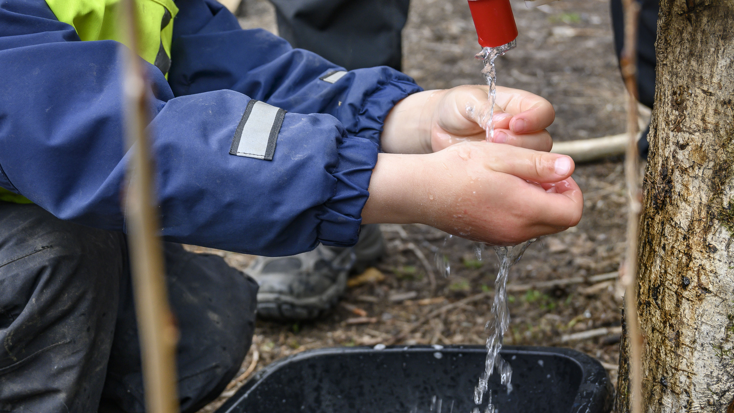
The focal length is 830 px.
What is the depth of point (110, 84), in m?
0.463
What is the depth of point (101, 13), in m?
0.524
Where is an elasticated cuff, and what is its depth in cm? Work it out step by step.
Location: (348, 193)
Endpoints: (333, 244), (362, 139)
Size in pixels = √((362 − 333)² + (244 − 139)²) = 109 px
Physical size ≈ 6.2 cm
Distance = focal length × physical size / size in pixels = 830 × 6.2 / 109 = 47.2 cm
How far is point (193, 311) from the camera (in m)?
0.617
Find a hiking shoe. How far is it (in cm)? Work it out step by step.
Location: (312, 277)
Endpoints: (257, 302), (384, 243)
Size in pixels = √((384 − 257)² + (302 − 243)²) = 140 px
Physical size ≈ 13.3 cm
Distance = focal length × physical size / size in pixels = 830 × 13.3 / 140 = 78.8 cm
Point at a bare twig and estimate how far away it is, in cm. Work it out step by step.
Location: (560, 283)
Endpoints: (507, 289), (617, 275)
Size in pixels = √((617 − 507)² + (289 − 275)²) = 111 px
Physical size ≈ 10.6 cm
Distance = focal length × physical size / size in pixels = 830 × 10.6 / 111 = 79.3 cm
